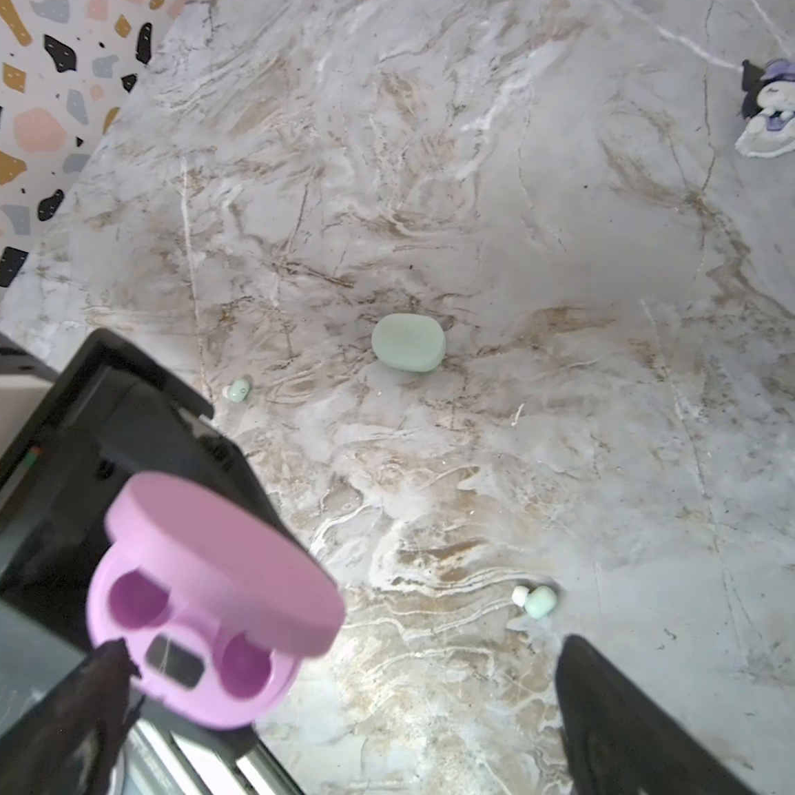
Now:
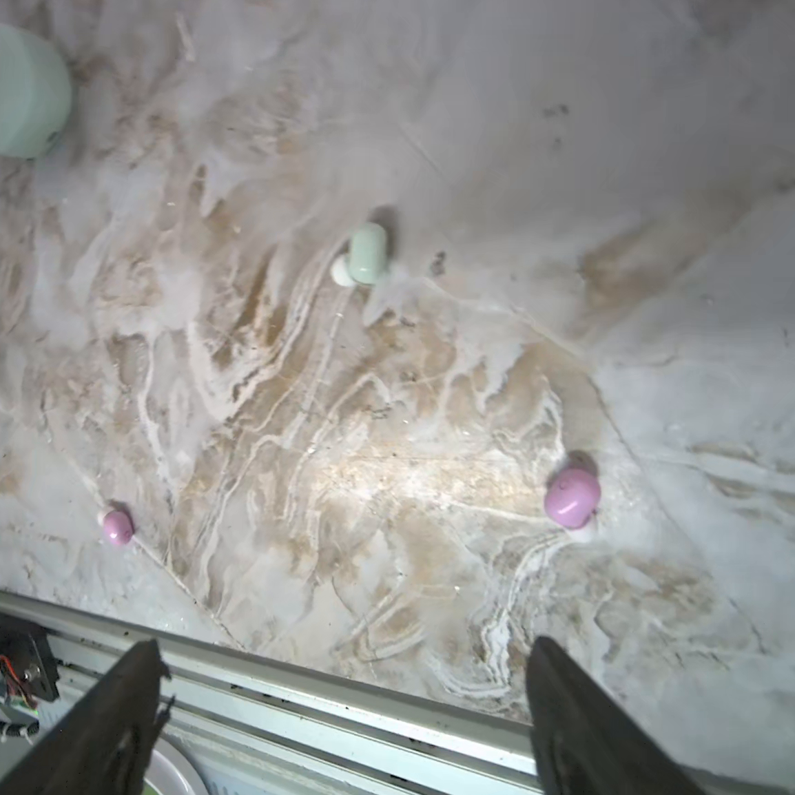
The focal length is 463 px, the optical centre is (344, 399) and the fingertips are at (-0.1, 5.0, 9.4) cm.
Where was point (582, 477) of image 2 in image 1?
out of view
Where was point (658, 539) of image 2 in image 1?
out of view
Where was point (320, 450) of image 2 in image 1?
[424, 660]
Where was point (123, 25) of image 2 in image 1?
[489, 375]
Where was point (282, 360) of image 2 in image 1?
[442, 594]
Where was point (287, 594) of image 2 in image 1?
[323, 721]
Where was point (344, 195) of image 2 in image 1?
[543, 559]
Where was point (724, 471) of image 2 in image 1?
out of view
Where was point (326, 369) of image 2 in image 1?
[465, 624]
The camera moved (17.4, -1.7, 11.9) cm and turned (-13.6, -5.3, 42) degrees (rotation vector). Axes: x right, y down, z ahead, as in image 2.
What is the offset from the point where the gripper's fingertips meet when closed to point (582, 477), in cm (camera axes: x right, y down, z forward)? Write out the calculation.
Same point in image 1: out of view, so can't triangulate
Depth ≈ 17.1 cm
Right of the camera ≈ 8.8 cm
Down from the camera ≈ 2.7 cm
Offset = (right, down, depth) - fingertips = (8.8, 2.7, 17.1) - (-0.1, 5.0, 9.4) = (8.9, -2.3, 7.7) cm
If I closed now, would that point be between the fingertips? no
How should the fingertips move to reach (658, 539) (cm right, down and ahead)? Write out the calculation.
Same point in image 1: out of view, so can't triangulate
Depth ≈ 17.3 cm
Right of the camera ≈ 11.8 cm
Down from the camera ≈ 4.9 cm
Offset = (right, down, depth) - fingertips = (11.8, 4.9, 17.3) - (-0.1, 5.0, 9.4) = (11.9, -0.1, 7.9) cm
If I closed now, would that point be between the fingertips? no
